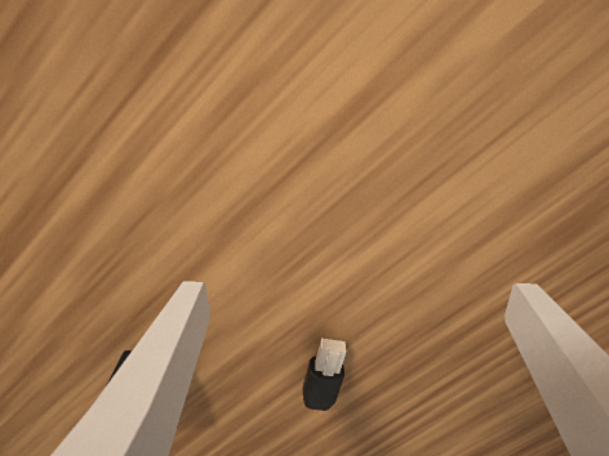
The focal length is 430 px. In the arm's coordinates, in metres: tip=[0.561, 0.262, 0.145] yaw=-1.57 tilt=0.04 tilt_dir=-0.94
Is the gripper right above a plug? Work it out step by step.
Plug: at (324, 375)
Where the gripper would land: (340, 198)
Offset right in the picture ≈ -0.006 m
Offset up in the picture ≈ -0.087 m
Picture right, in the arm's axes = (cos(yaw), sin(yaw)) = (cos(-1.57), sin(-1.57)) = (0.001, -1.000)
Picture up, in the arm's axes = (-sin(yaw), cos(yaw)) = (1.000, 0.001)
Move = offset right × picture right + offset up × picture up = -0.006 × (0.001, -1.000) + (-0.087) × (1.000, 0.001) = (-0.087, 0.006) m
New position = tip + move = (0.561, 0.262) + (-0.087, 0.006) = (0.474, 0.268) m
Length of the move = √((-0.087)² + 0.006²) = 0.087 m
Lined up (within 0.02 m)? 0.087 ≥ 0.02, so no
